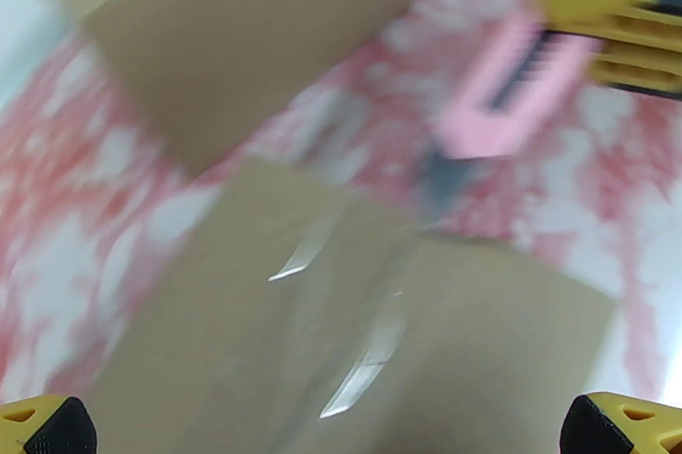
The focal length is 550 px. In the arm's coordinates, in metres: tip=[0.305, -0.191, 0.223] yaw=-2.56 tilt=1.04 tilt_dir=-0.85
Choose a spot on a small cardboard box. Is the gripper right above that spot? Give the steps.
Small cardboard box: pixel (336, 391)
Going straight down, the gripper lands at: (341, 433)
Error right in the image ≈ -0.001 m
Error up in the image ≈ 0.011 m
Image right, in the arm's axes = (cos(yaw), sin(yaw)) = (cos(-2.56), sin(-2.56)) = (-0.836, -0.549)
Image up, in the arm's axes = (-sin(yaw), cos(yaw)) = (0.549, -0.836)
Move = error right × image right + error up × image up = -0.001 × (-0.836, -0.549) + 0.011 × (0.549, -0.836) = (0.007, -0.009) m
Target = tip + move = (0.305, -0.191) + (0.007, -0.009) = (0.312, -0.200) m
Distance to move = √(0.007² + (-0.009)²) = 0.011 m
Lined up (within 0.02 m)? 0.011 < 0.02, so yes
